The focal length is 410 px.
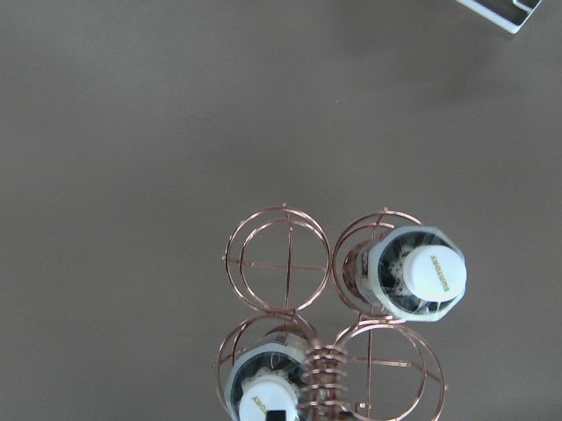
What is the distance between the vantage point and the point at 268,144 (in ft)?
1.883

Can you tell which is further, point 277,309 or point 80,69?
point 80,69

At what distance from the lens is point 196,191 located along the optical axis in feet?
1.923

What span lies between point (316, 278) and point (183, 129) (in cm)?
28.8

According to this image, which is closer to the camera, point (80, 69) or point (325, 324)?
point (325, 324)

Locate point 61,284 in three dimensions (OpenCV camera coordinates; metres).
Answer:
(-0.330, 0.108, 0.611)

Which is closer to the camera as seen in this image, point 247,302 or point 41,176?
point 247,302

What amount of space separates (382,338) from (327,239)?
0.146m

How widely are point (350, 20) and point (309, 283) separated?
14.49 inches

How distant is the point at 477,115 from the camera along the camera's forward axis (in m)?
0.530

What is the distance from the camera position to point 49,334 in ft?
1.997

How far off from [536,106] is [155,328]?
58.9cm

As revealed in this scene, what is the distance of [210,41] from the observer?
59.9 cm

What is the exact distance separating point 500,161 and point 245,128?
340 millimetres

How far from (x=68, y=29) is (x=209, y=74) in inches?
9.92

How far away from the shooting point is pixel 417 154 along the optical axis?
53.8 centimetres

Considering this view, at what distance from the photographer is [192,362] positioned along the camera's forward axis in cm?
56.9

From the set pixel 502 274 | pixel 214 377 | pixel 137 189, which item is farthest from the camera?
pixel 137 189

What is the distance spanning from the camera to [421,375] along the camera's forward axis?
1.706 feet

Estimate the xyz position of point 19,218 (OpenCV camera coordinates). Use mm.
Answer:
(-406, 9, 632)

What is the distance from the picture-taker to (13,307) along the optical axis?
2.040ft

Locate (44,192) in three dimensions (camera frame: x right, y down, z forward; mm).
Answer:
(-365, -31, 628)

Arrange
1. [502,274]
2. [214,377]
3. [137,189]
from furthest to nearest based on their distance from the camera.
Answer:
[137,189] > [214,377] > [502,274]
